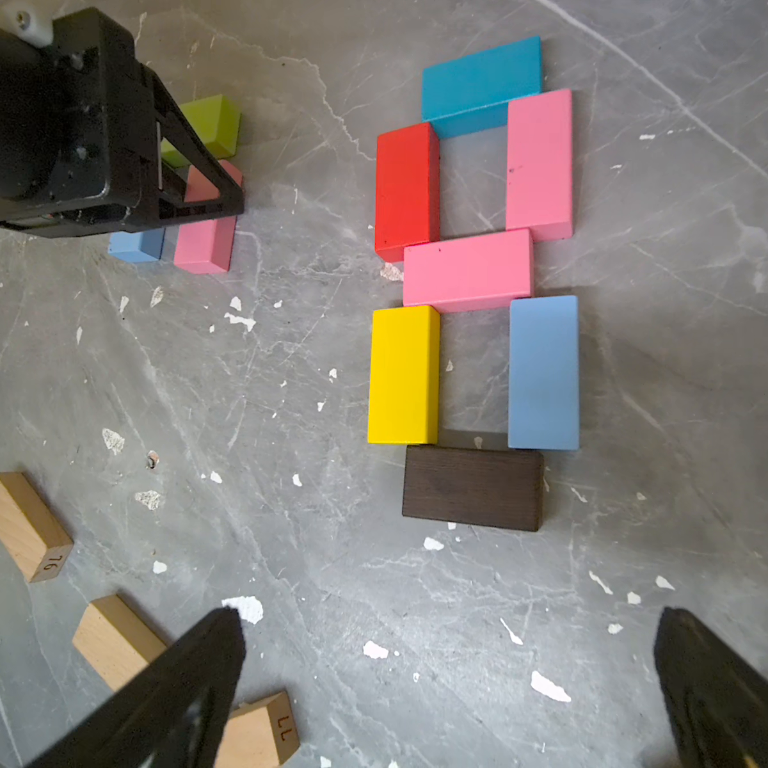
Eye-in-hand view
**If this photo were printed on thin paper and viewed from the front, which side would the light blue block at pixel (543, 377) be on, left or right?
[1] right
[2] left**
[1] right

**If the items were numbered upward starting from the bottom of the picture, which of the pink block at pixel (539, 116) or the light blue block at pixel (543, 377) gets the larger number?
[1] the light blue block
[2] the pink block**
[2] the pink block

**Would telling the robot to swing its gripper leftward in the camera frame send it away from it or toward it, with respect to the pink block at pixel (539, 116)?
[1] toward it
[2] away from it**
[2] away from it

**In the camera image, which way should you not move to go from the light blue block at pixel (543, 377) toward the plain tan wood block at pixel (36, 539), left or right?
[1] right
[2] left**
[1] right

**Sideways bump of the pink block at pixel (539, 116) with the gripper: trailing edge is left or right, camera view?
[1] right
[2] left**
[2] left

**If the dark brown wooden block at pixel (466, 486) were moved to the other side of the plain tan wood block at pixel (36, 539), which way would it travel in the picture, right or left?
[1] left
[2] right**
[1] left

